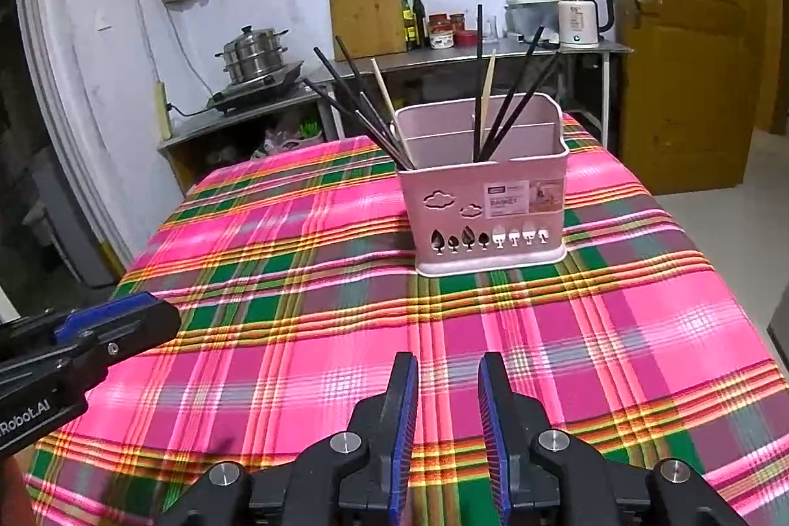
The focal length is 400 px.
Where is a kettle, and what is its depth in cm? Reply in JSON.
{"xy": [578, 10], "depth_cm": 111.7}
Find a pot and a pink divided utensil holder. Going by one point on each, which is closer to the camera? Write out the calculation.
Pot: at (254, 54), depth ≈ 125.0 cm
Pink divided utensil holder: at (485, 215), depth ≈ 34.8 cm
Comparison: 34.8 < 125.0
Closer: pink divided utensil holder
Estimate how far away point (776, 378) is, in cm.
22.9
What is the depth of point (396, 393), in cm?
10.1
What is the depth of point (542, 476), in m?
0.072
